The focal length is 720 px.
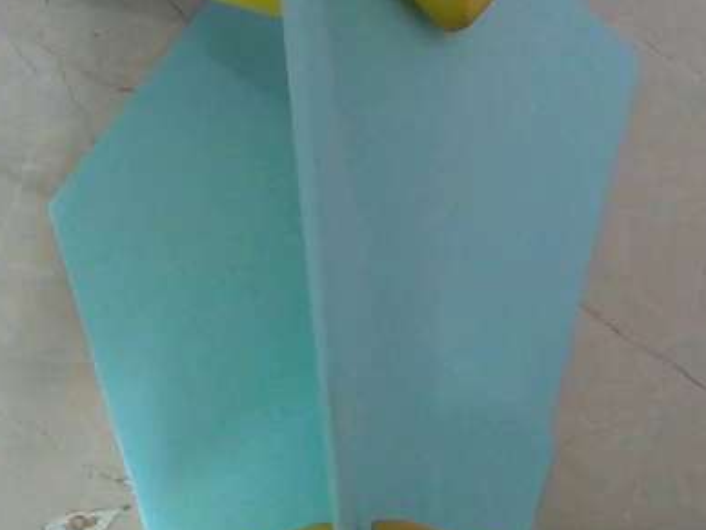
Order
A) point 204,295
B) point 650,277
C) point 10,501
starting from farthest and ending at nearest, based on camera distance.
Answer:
point 650,277 > point 204,295 > point 10,501

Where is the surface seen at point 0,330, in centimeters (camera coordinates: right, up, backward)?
(-5.6, -1.0, -11.2)

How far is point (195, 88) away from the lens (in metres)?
0.14

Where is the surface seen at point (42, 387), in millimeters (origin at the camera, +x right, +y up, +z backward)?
(-48, -19, -109)

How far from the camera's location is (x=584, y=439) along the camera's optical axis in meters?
0.12

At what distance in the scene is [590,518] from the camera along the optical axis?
0.387ft

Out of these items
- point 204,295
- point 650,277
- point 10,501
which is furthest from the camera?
point 650,277

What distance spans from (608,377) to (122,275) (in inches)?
3.52

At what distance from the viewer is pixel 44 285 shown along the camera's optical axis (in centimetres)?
11.7

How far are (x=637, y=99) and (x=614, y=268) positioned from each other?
5.0cm

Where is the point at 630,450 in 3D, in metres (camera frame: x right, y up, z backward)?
(0.049, -0.033, -0.126)

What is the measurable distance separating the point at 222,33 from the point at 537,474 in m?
0.11

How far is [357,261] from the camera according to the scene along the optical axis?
0.11m

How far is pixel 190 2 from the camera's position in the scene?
155 millimetres

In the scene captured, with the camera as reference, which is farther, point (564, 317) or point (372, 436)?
point (564, 317)

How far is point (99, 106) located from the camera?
0.14 metres

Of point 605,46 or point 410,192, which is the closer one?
point 410,192

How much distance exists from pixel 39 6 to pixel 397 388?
0.11 metres

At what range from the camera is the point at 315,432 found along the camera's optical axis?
11.3 centimetres

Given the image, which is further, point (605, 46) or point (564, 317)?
point (605, 46)

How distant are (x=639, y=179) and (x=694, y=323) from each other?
35 mm

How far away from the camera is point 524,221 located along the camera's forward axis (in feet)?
0.44

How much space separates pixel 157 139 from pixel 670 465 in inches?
4.38
